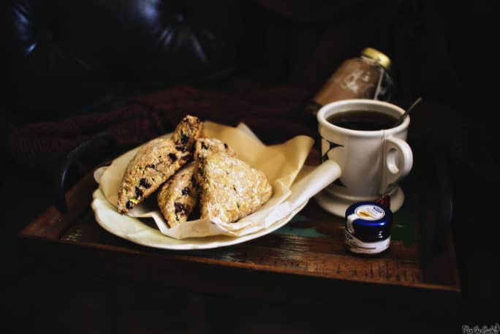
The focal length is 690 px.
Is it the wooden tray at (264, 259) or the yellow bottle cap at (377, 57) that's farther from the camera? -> The yellow bottle cap
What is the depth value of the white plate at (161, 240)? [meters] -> Approx. 0.624 meters
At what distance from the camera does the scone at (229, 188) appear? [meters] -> Approx. 0.648 meters
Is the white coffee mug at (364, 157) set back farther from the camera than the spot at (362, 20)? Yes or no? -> No
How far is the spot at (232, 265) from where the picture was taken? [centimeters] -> Approx. 61.1 centimeters
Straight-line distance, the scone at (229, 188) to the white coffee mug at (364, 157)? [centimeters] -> Approx. 13.3 centimeters
